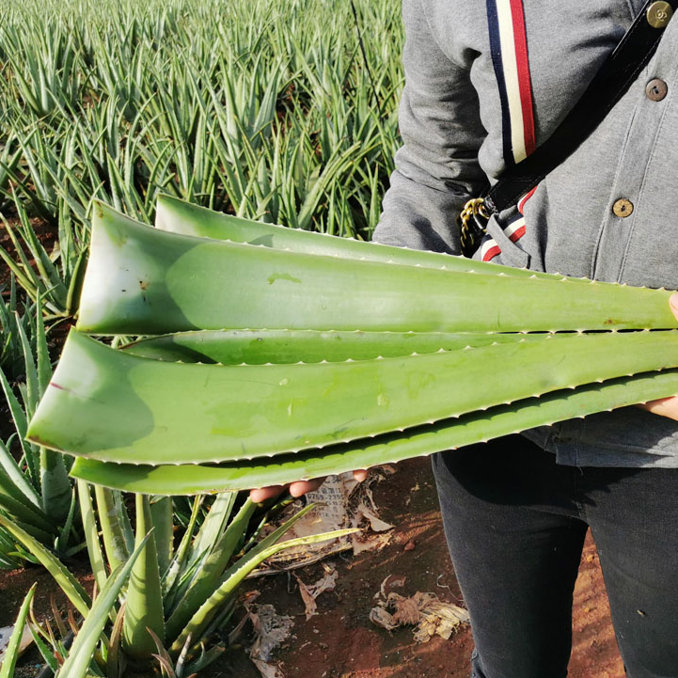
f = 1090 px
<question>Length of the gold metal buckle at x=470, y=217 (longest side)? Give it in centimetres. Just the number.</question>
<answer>5</answer>
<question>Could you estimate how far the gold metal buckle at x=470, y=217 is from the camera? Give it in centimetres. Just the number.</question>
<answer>95</answer>
